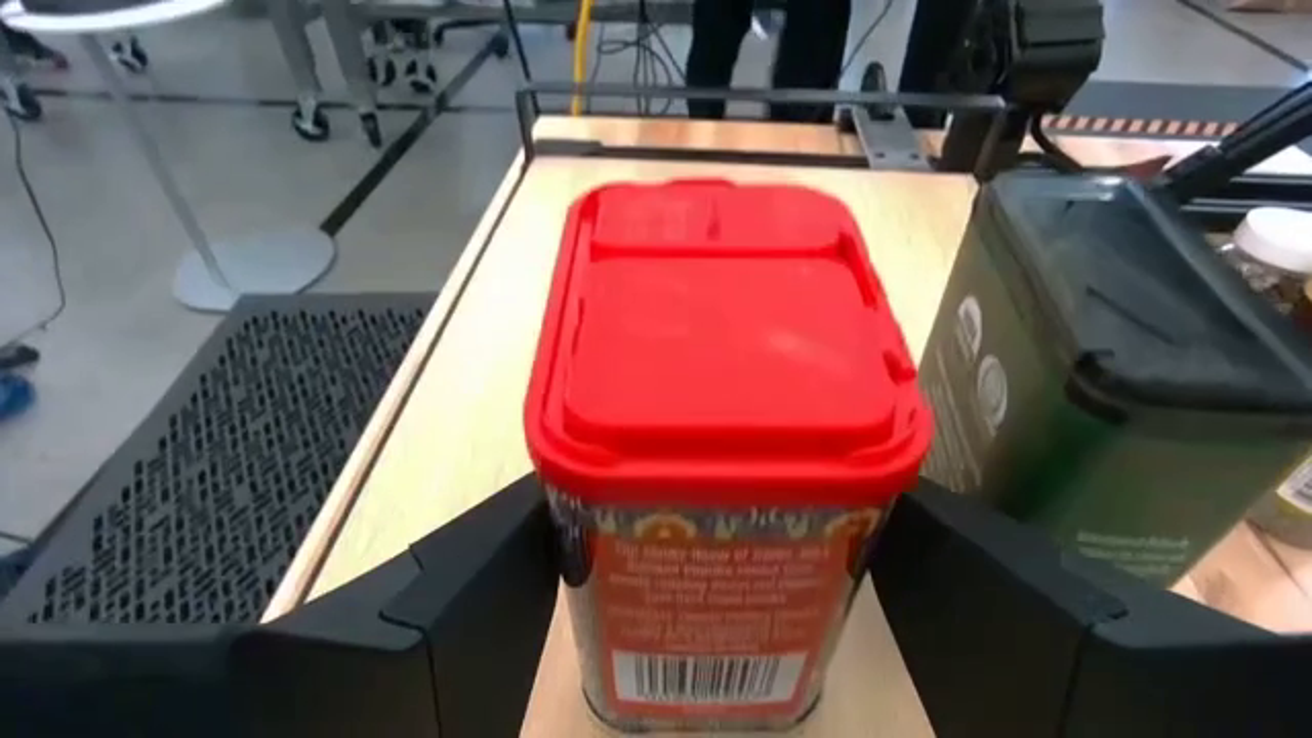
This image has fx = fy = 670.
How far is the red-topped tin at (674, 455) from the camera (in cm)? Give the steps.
Actual span ~ 4.6 cm
Edges: (529, 455), (925, 455)
Span in pixels = 925 - 529 = 396 px
Depth = focal length * actual span / span in pixels = 670 * 4.6 / 396 = 7.8 cm
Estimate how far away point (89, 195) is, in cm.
206.8
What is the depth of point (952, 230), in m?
0.259
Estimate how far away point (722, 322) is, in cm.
8.4
